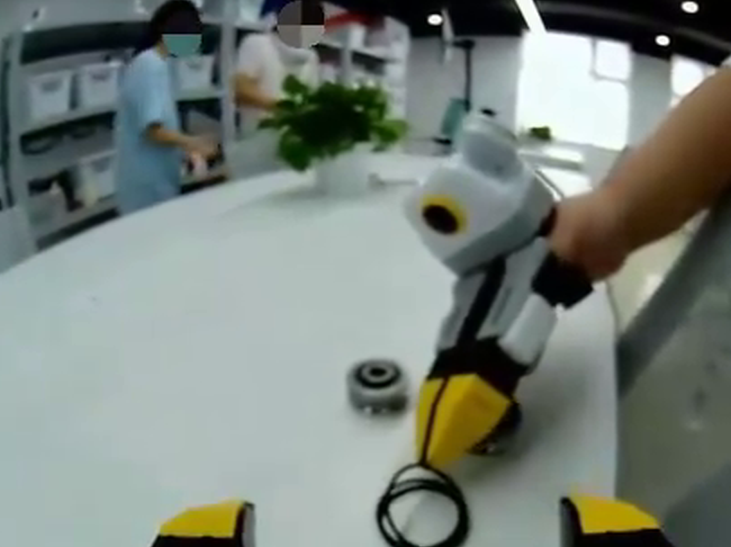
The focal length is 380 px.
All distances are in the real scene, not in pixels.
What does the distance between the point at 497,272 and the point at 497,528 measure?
0.148 meters

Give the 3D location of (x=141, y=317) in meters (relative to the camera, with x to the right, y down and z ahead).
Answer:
(-0.255, 0.041, 0.379)

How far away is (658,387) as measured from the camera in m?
0.238

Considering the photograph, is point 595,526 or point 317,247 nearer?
point 595,526

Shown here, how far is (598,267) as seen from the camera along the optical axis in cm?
22.9

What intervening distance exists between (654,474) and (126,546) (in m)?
0.344

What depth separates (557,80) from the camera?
13.911 ft

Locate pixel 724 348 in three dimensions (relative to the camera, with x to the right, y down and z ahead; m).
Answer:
(0.254, 0.042, 0.179)

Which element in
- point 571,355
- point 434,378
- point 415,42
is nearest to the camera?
point 434,378

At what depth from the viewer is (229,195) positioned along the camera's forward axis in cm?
107.1

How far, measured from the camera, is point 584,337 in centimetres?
30.7

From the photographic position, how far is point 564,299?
0.662 feet

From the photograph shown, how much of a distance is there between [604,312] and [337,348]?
0.919ft

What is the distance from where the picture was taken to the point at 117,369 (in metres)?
0.287

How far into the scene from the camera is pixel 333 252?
1.749ft

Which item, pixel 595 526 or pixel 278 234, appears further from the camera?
pixel 278 234

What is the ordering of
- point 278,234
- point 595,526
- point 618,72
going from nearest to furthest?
point 595,526 → point 278,234 → point 618,72

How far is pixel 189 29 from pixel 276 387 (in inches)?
105.30

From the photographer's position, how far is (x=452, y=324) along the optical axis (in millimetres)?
233

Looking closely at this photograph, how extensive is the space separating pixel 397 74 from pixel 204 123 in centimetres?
260.2

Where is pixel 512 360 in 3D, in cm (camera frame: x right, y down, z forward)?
(7.2, 4.2, 17.6)

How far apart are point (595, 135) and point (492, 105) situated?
4.793 feet

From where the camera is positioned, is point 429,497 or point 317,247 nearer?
point 429,497
